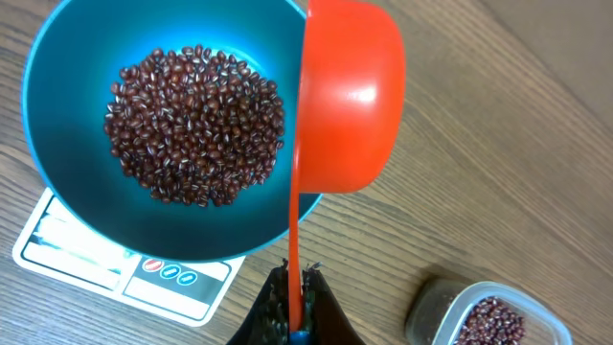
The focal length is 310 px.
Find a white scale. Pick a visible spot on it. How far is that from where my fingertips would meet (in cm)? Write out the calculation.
Where the fingertips would meet: at (303, 285), depth ≈ 9.5 cm
White scale: at (173, 288), depth ≈ 24.9 cm
Ahead = object depth - fingertip depth = 24.9 - 9.5 = 15.4 cm
Right of the fingertips ≈ -10.5 cm
Down from the fingertips ≈ 6.0 cm
Straight-line distance = √(ahead² + right² + down²) = √(15.4² + (-10.5)² + 6.0²) = 19.6 cm
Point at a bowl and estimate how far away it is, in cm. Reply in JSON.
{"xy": [99, 34], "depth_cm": 17.7}
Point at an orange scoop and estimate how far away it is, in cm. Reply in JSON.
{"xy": [351, 73], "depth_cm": 8.2}
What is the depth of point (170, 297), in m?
0.250
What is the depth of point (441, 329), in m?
0.272
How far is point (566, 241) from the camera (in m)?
0.403
